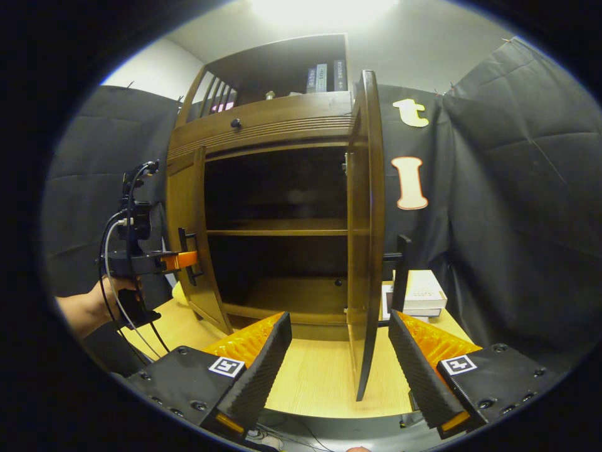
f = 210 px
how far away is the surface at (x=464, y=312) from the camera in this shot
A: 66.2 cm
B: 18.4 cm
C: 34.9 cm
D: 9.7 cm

A

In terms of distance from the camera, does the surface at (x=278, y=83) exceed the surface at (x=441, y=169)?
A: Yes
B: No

B

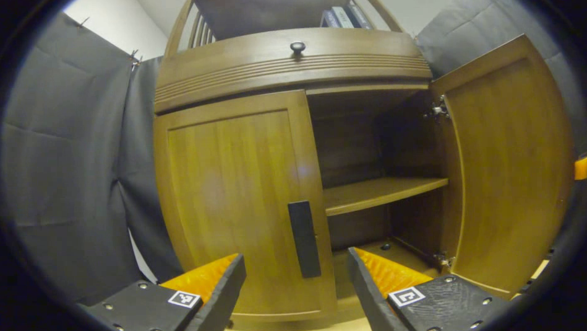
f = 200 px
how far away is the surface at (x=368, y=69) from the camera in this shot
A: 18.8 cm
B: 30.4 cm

B

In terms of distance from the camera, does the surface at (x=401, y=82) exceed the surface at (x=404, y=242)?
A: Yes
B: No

B

